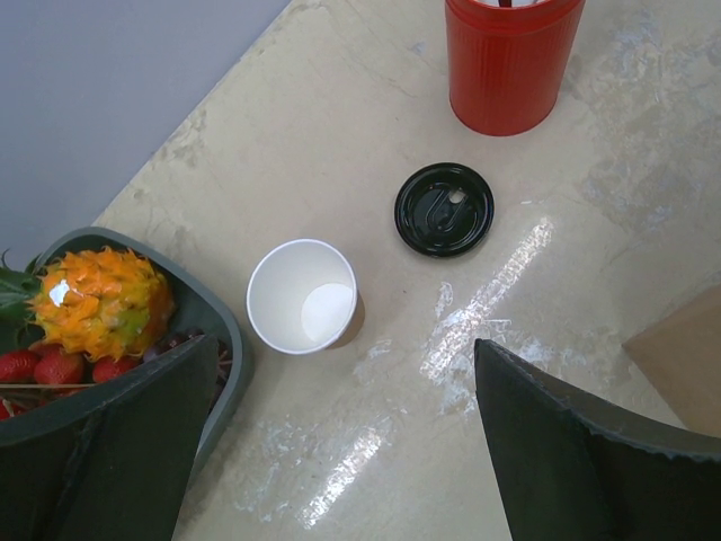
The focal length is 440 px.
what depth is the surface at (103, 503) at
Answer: Approximately 8.2 cm.
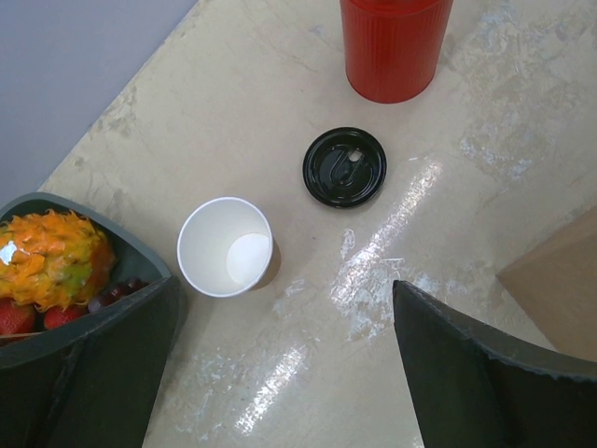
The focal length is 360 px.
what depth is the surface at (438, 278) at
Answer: Approximately 36.7 cm.
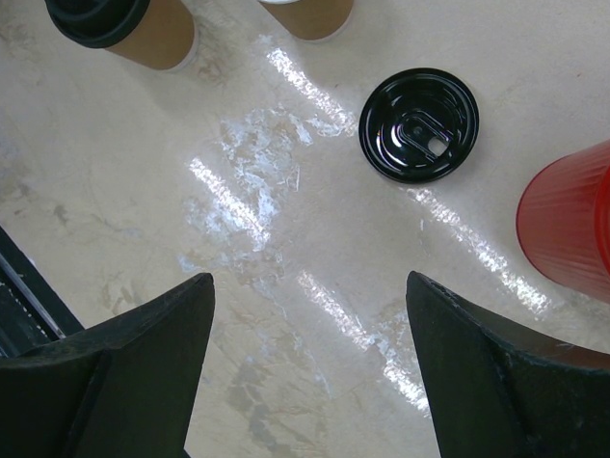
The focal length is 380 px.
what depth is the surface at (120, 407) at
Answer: Approximately 7.6 cm.
